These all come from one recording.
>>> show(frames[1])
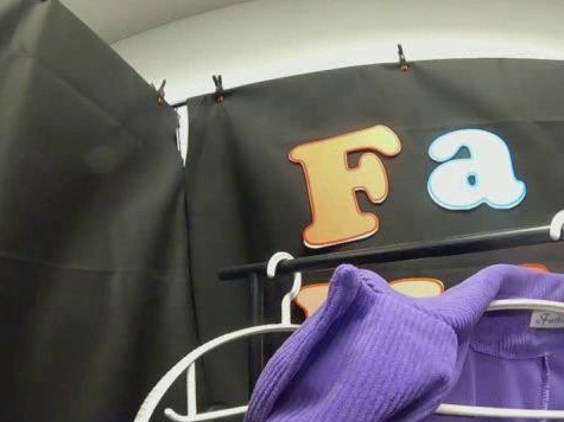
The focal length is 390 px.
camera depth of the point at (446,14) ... 1685 mm
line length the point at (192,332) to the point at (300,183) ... 477 mm
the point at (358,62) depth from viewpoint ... 1044 mm
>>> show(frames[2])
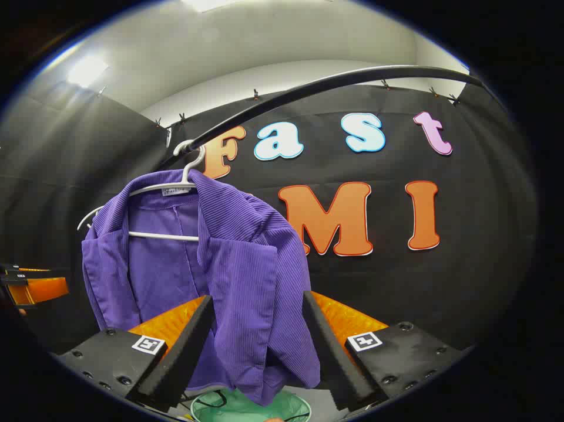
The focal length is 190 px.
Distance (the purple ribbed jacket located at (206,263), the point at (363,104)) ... 1152 mm
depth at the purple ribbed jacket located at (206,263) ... 250 mm
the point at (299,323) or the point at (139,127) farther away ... the point at (139,127)
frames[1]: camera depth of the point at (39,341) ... 438 mm
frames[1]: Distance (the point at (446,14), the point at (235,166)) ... 1658 mm
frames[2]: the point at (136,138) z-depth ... 777 mm
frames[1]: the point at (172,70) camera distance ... 1919 mm
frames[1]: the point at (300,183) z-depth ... 907 mm
